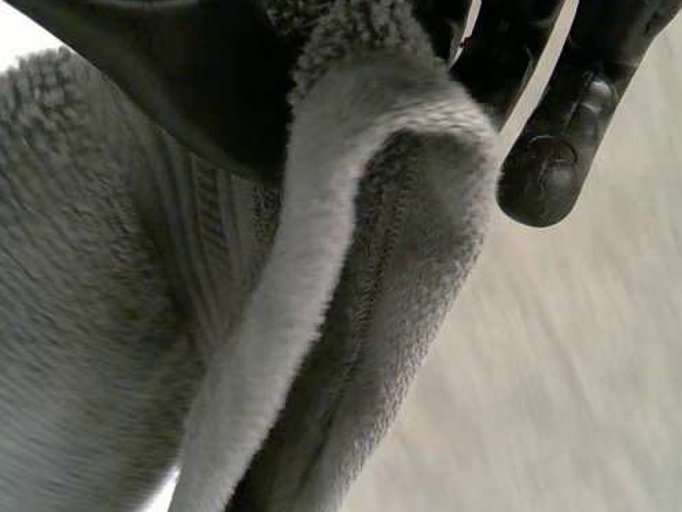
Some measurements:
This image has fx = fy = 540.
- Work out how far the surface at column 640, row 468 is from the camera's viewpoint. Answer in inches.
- About 20.9 in.
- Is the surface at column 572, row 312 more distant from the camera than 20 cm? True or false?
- True
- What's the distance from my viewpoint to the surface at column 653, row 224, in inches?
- The camera is 20.1 in from the surface at column 653, row 224.
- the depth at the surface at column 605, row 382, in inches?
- The surface at column 605, row 382 sits about 21.0 in away.
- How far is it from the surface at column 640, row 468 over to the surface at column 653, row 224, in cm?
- It comes to 24.4 cm.
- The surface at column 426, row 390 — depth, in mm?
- About 589 mm from the camera.
